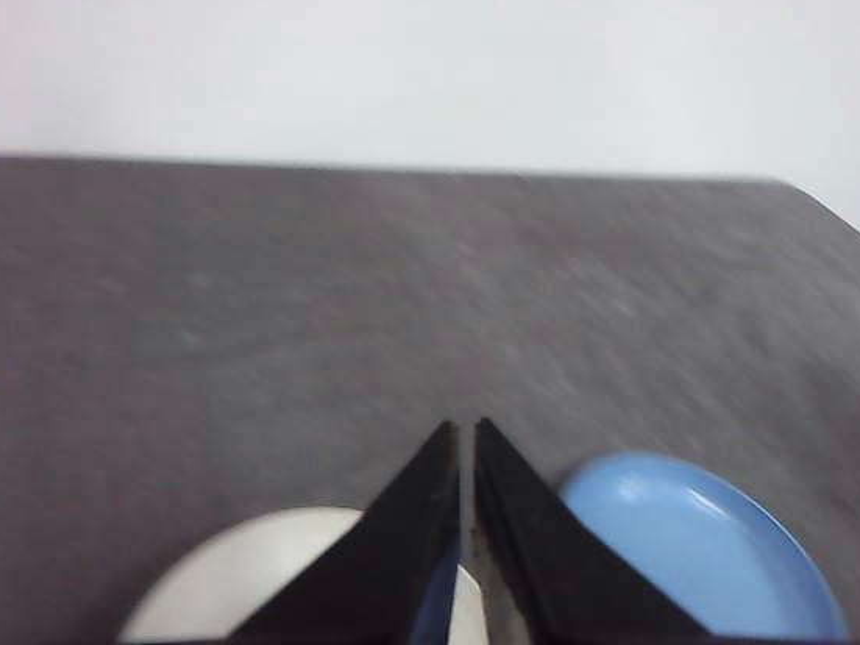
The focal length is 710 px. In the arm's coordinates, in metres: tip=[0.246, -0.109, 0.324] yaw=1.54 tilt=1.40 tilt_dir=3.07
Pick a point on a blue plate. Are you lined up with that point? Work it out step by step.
Blue plate: pixel (706, 553)
Going straight down, the gripper lands: below the image
Gap right in the image: about 0.243 m
Gap up in the image: about 0.241 m
Image right, in the arm's axes = (cos(yaw), sin(yaw)) = (cos(1.54), sin(1.54)) = (0.031, 1.000)
Image up, in the arm's axes = (-sin(yaw), cos(yaw)) = (-1.000, 0.031)
Move = gap right * image right + gap up * image up = 0.243 * (0.031, 1.000) + 0.241 * (-1.000, 0.031) = (-0.233, 0.250) m
New position = tip + move = (0.246, -0.109) + (-0.233, 0.250) = (0.013, 0.141) m
Length of the move = sqrt((-0.233)^2 + 0.250^2) = 0.342 m
Lined up (within 0.02 m)? 0.342 >= 0.02, so no
